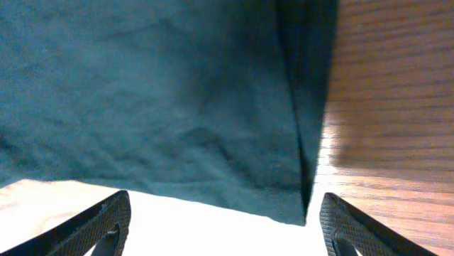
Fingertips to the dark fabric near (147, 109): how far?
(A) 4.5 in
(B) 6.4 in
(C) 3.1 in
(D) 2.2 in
C

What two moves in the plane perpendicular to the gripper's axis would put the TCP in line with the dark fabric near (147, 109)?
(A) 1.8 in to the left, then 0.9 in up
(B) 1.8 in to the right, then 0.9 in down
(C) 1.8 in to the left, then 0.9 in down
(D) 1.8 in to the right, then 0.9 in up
A

